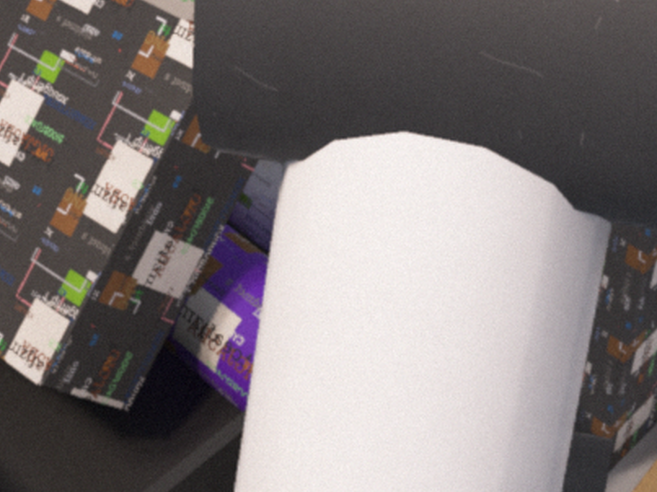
[request] I'm checking: the surface at (x=467, y=399) further than 78 cm from the camera?
A: Yes
B: No
[reply] B
[request] I'm checking: the surface at (x=207, y=279) further than 190 cm from the camera?
A: No
B: Yes
[reply] A
[request] I'm checking: the surface at (x=61, y=165) further than 70 cm from the camera?
A: Yes
B: No
[reply] A
[request] I'm checking: the surface at (x=639, y=176) further than 30 cm from the camera?
A: No
B: Yes
[reply] B
[request] I'm checking: the surface at (x=473, y=357) further than 98 cm from the camera?
A: Yes
B: No
[reply] B
[request] I'm checking: the surface at (x=224, y=328) further than 50 cm from the camera?
A: Yes
B: No
[reply] A
[request] Can you estimate how far the surface at (x=467, y=399) is from the surface at (x=61, y=165)?
A: 44 cm
B: 15 cm
C: 26 cm
D: 9 cm
[reply] A
